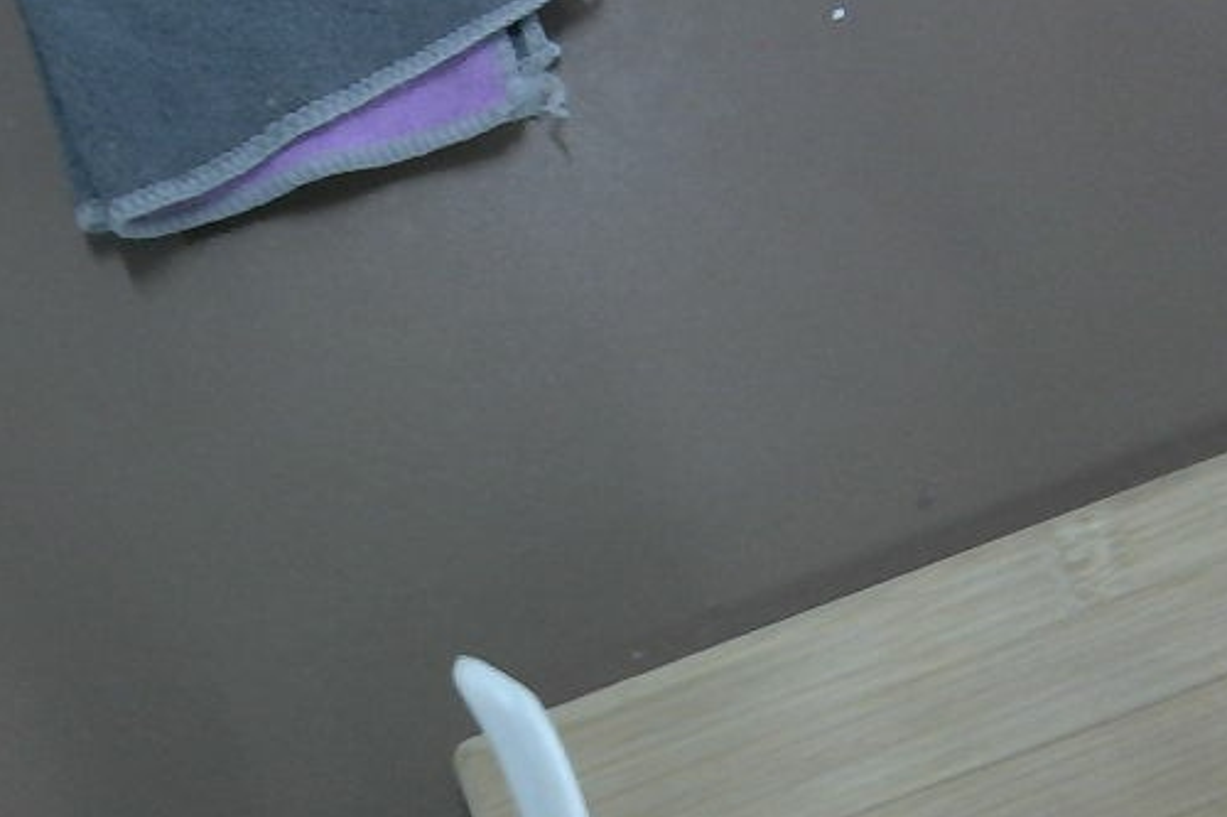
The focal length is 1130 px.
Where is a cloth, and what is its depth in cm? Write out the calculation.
Location: (246, 38)
Endpoints: (38, 56), (553, 56)
Size in pixels = 553 − 38 = 515 px
Real size ≈ 12.6 cm
Distance = focal length × real size ÷ size in pixels = 1130 × 12.6 ÷ 515 = 27.6 cm
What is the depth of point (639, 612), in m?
0.262
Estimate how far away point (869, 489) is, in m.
0.264
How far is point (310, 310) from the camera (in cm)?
27.7
